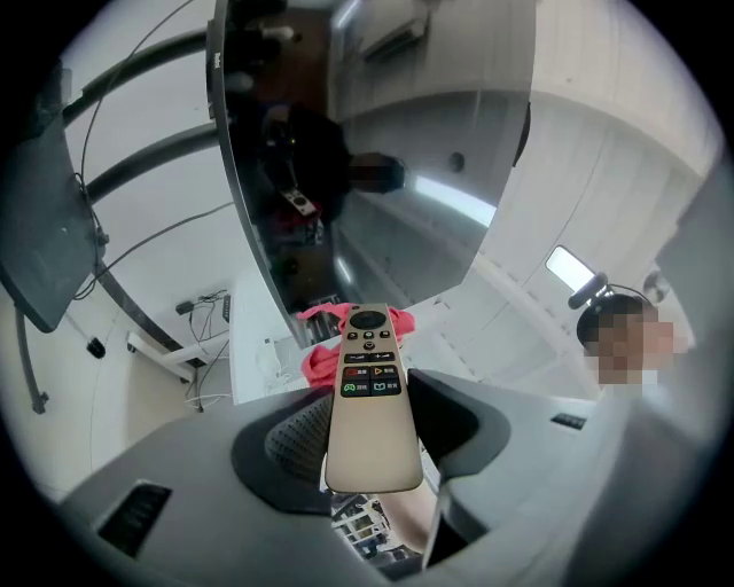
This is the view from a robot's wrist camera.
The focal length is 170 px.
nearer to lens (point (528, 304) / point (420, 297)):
Point (420, 297)
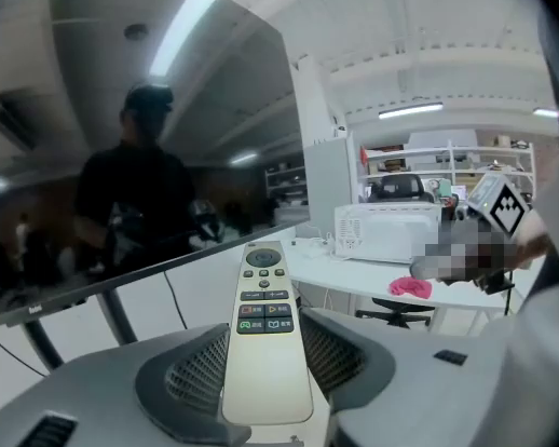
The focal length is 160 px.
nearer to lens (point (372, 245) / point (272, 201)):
Point (272, 201)
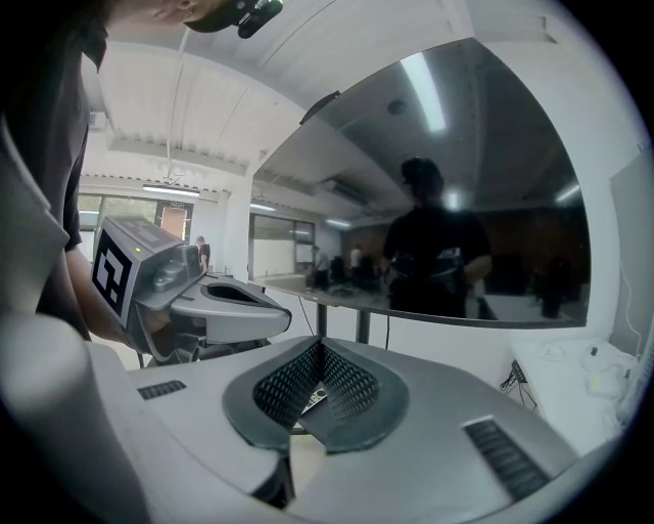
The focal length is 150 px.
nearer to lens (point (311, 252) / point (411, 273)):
Point (411, 273)
